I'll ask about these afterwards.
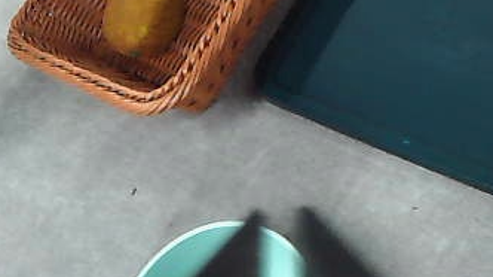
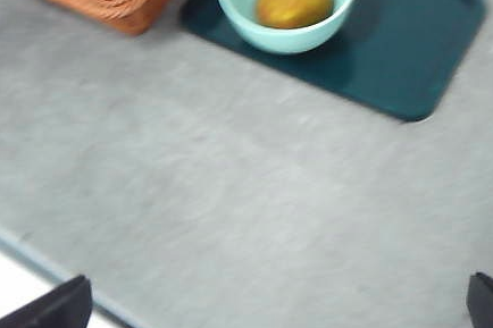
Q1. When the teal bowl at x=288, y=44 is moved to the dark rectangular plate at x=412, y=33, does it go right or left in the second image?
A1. right

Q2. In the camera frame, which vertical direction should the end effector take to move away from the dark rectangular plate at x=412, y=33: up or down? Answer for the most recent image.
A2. down

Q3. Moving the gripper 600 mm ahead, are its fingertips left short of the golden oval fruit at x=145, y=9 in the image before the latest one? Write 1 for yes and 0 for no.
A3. 0

